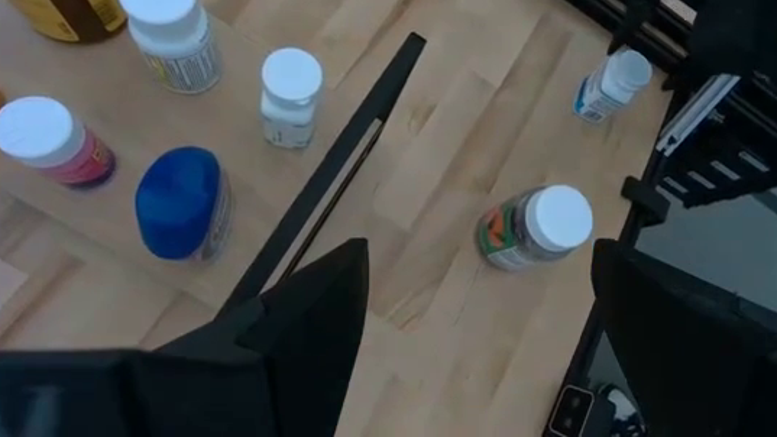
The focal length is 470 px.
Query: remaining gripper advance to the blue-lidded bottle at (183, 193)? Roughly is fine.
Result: About 15 centimeters.
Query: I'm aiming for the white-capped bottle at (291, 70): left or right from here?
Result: Left.
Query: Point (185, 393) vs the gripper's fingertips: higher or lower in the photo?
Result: Lower.
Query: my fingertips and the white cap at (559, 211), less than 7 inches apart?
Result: No.
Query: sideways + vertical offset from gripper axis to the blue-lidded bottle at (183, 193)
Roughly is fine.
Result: Left by 16 centimeters, down by 4 centimeters.
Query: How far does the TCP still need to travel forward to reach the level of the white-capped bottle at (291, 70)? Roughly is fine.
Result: About 22 centimeters.
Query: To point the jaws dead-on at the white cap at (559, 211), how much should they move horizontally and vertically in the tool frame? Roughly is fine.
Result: Right by 8 centimeters, down by 9 centimeters.
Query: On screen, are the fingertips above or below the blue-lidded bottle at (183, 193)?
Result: Below.
